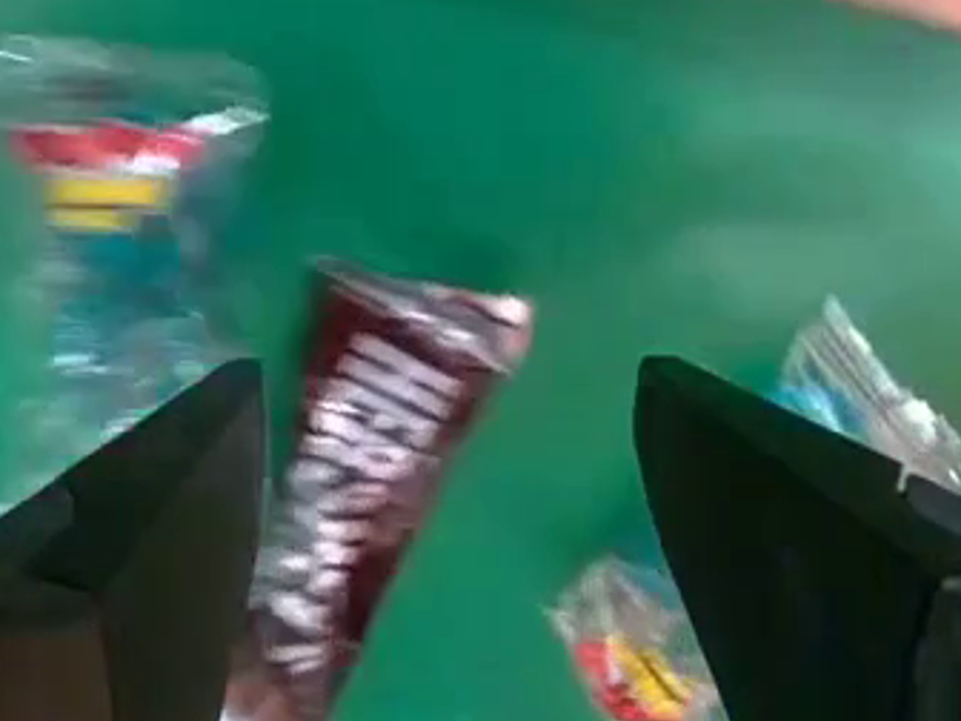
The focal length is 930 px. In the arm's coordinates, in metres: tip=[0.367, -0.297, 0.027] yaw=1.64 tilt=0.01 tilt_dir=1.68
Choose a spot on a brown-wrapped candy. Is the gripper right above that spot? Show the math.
Brown-wrapped candy: pixel (370, 473)
Where the gripper would land: (463, 351)
Gap right in the picture: about -0.011 m
Gap up in the picture: about -0.018 m
Picture right, in the arm's axes = (cos(yaw), sin(yaw)) = (cos(1.64), sin(1.64)) = (-0.069, 0.998)
Picture up, in the arm's axes = (-sin(yaw), cos(yaw)) = (-0.998, -0.069)
Move = gap right * picture right + gap up * picture up = -0.011 * (-0.069, 0.998) + (-0.018) * (-0.998, -0.069) = (0.019, -0.010) m
Goal = tip + move = (0.367, -0.297) + (0.019, -0.010) = (0.386, -0.307) m
Length of the move = sqrt(0.019^2 + (-0.010)^2) = 0.021 m
Lined up (within 0.02 m)? 0.021 >= 0.02, so no
